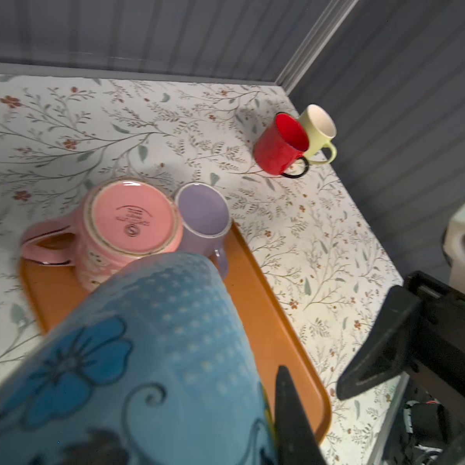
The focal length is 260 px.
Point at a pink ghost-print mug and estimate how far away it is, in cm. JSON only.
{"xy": [126, 225], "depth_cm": 22.9}
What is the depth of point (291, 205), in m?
0.56
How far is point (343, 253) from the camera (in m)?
0.59
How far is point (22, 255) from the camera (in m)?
0.25
